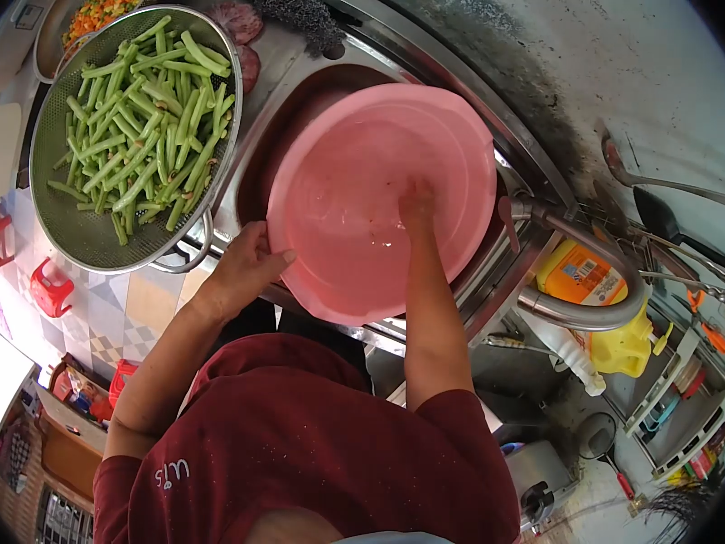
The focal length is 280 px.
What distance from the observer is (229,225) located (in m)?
0.389

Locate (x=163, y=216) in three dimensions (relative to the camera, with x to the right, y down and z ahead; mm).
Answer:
(-223, -62, 253)

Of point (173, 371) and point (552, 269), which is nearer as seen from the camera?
point (173, 371)

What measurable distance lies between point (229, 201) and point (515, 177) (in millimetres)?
472

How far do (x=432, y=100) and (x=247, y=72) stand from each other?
0.243 metres

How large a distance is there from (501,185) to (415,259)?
22.1 centimetres

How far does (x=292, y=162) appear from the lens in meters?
0.291

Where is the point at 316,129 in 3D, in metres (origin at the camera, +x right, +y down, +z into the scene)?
(-0.050, -0.158, 0.279)

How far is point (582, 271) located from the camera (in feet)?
1.205

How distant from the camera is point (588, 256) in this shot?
37.6cm

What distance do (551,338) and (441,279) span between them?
0.759ft

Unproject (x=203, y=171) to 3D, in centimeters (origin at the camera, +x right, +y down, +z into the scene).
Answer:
(-16.3, -10.3, 24.3)

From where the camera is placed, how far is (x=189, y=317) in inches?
9.25

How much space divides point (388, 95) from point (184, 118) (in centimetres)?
23.0

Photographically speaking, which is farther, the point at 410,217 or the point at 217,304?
the point at 410,217

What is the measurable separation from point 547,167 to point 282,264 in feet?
1.330

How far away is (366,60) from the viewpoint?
306 mm

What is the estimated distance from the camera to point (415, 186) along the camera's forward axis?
19.54 inches

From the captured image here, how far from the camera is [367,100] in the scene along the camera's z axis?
0.283 m

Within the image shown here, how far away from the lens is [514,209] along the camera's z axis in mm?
386
